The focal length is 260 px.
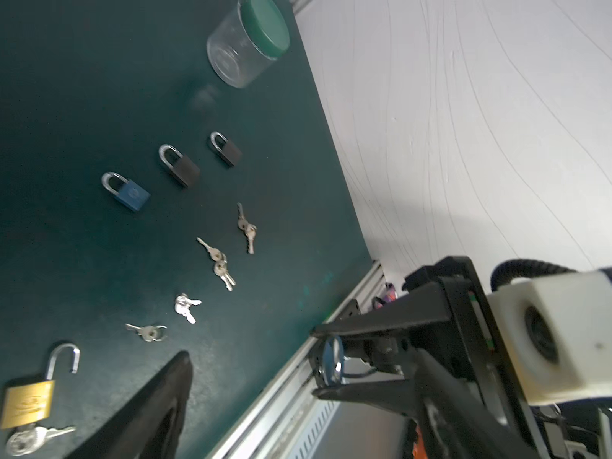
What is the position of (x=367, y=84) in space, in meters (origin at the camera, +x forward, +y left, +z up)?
(0.674, -0.163, 0.360)

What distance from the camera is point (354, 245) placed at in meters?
0.669

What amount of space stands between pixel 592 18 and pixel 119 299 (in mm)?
828

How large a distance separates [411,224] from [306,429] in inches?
19.99

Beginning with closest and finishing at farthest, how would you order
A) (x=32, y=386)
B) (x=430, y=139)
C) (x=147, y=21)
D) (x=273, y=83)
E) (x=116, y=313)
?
(x=32, y=386) → (x=116, y=313) → (x=147, y=21) → (x=273, y=83) → (x=430, y=139)

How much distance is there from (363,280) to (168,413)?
0.612 metres

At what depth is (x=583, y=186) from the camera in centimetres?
51.2

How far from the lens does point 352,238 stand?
668 millimetres

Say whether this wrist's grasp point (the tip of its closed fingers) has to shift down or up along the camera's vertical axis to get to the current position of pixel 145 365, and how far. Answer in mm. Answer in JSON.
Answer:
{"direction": "down", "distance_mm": 79}

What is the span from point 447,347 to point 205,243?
0.286 m

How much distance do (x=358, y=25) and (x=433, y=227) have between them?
1.715ft

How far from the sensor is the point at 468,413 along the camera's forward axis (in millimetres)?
72

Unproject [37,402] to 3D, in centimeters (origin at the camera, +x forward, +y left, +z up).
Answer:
(19.1, 20.1, -12.1)

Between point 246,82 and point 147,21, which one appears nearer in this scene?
point 147,21

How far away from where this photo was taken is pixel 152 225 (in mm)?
287

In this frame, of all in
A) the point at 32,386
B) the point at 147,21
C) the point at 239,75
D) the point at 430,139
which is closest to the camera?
the point at 32,386

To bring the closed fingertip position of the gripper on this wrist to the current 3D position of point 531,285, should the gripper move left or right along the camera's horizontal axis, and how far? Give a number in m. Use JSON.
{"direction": "right", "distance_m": 0.078}

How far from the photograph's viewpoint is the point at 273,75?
538 millimetres

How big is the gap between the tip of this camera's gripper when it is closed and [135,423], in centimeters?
5.0

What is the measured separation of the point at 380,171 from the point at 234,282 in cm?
51.5

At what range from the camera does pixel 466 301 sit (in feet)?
0.491

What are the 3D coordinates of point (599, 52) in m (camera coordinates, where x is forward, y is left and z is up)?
(0.461, -0.522, 0.294)

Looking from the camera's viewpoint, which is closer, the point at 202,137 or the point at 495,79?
the point at 202,137

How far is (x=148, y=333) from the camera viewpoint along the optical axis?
0.263m

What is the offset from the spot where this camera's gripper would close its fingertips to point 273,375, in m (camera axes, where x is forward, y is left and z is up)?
(0.287, 0.045, -0.152)

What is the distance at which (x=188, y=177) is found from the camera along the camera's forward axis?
0.322 meters

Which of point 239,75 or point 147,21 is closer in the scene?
point 147,21
